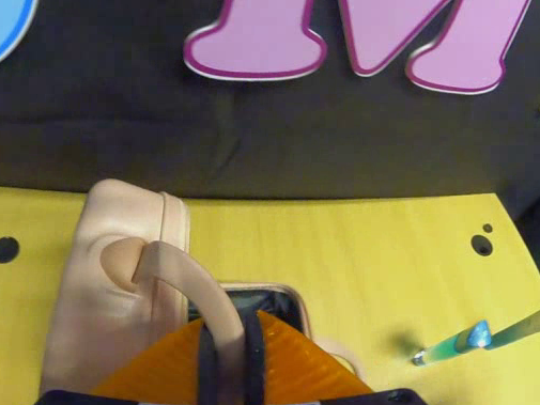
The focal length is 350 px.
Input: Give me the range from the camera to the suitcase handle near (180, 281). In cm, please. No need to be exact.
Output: 12 cm
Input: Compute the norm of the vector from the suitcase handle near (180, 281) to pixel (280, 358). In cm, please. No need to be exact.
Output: 5 cm
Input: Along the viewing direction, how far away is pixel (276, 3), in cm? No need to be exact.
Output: 23 cm
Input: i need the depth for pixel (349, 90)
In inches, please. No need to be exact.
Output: 13 in
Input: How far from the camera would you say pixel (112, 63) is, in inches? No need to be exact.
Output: 10 in
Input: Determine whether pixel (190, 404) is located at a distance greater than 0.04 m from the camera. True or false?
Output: true
